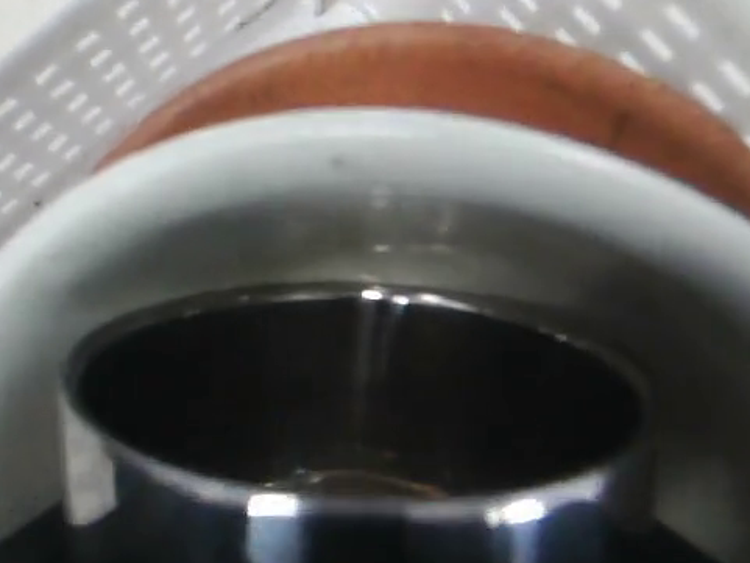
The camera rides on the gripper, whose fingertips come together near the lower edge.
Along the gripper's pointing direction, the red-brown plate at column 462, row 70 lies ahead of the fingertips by 2.2 cm.
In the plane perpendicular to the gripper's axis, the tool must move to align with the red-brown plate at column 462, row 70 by 1.8 cm to the right and 7.1 cm up.
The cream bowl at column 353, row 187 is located 6.5 cm from the end effector's fingertips.
